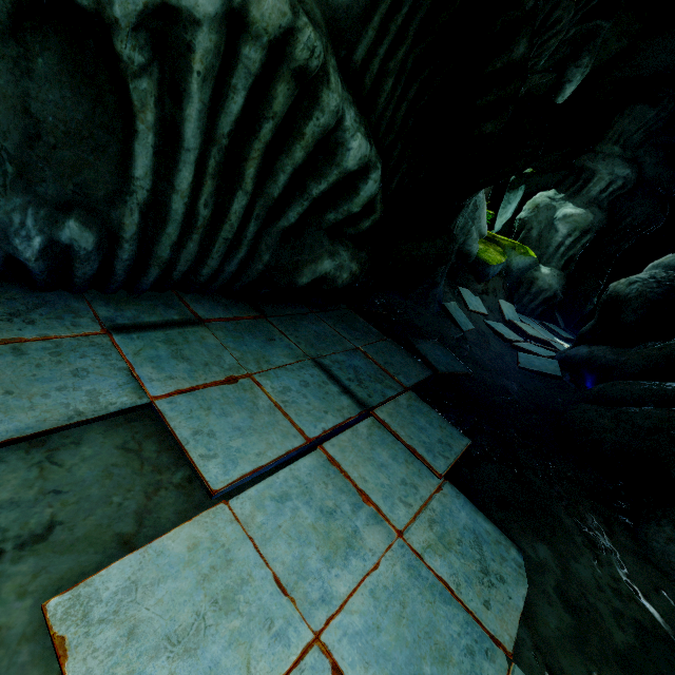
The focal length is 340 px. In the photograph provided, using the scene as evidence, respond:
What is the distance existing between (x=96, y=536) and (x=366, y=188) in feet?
9.30

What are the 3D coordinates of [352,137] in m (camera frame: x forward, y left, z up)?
(2.55, -0.12, 1.51)

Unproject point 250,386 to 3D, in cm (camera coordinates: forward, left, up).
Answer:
(278, 72, -40)

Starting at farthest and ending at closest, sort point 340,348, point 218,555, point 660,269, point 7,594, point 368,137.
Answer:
point 660,269 > point 340,348 > point 368,137 > point 218,555 > point 7,594

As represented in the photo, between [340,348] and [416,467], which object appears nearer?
[416,467]

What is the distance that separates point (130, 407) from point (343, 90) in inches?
103

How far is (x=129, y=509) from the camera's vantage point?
5.61 feet

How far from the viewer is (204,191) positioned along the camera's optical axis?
265 centimetres

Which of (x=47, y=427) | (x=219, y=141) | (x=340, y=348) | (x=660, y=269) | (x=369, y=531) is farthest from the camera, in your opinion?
(x=660, y=269)

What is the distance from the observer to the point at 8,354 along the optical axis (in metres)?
2.11

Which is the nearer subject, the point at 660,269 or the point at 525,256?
the point at 660,269

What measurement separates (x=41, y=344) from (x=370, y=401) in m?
2.60

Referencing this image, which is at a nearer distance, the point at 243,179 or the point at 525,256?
the point at 243,179

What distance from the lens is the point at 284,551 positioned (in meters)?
1.83

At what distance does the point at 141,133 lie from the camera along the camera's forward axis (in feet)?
7.37

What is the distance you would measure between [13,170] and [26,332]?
102cm

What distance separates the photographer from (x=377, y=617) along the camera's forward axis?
5.68ft

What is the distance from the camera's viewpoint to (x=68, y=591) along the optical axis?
135 cm

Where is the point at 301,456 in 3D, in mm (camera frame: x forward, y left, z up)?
(2506, 270, -881)

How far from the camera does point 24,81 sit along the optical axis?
2.08 meters

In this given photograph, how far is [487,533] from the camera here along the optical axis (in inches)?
97.7

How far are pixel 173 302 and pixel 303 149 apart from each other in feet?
6.20

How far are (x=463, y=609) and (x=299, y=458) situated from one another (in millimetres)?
1331
